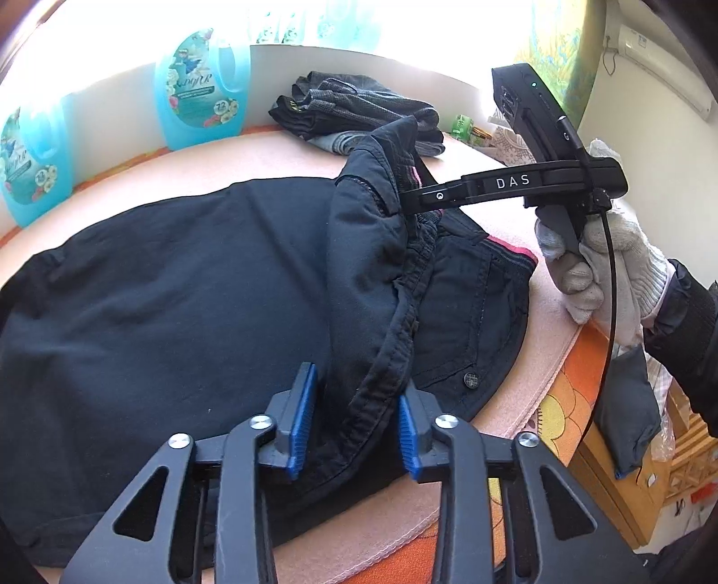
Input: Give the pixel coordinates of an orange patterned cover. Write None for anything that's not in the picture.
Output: (x=566, y=395)
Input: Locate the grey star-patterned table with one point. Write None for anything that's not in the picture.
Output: None
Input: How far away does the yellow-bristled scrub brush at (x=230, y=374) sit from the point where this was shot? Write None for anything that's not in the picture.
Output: None
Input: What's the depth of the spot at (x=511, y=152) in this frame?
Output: Roughly 72.1 centimetres from the viewpoint.
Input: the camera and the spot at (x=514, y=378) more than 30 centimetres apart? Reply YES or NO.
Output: NO
